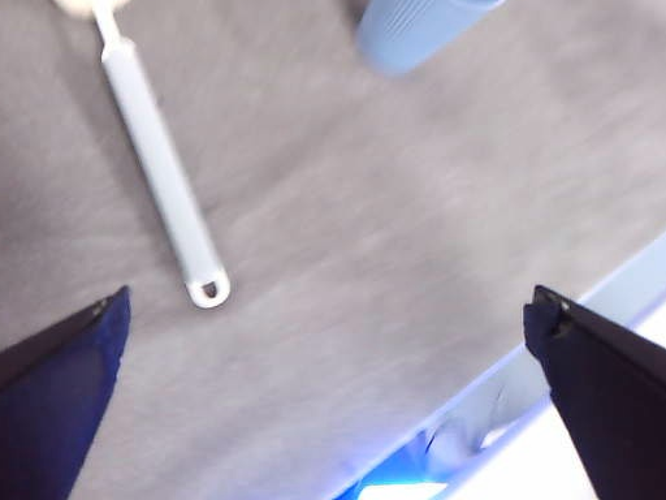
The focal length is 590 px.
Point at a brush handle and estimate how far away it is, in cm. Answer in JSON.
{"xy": [204, 272], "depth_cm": 33.3}
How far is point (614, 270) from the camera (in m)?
0.478
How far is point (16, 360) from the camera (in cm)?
9.7
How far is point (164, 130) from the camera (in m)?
0.356
